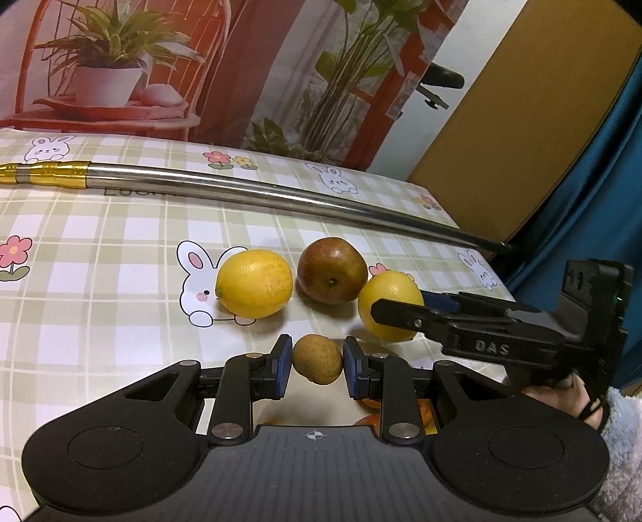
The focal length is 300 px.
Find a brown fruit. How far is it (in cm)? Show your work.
Pixel: (331, 270)
Edges: (315, 300), (348, 243)
Size in pixels = √((348 - 315)² + (300 - 243)²) = 66 px
Actual size ≈ 6.1 cm
Depth = focal length × actual size / size in pixels = 300 × 6.1 / 66 = 27.7 cm
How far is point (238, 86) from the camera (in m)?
0.530
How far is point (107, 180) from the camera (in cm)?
25.3
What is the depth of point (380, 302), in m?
0.234
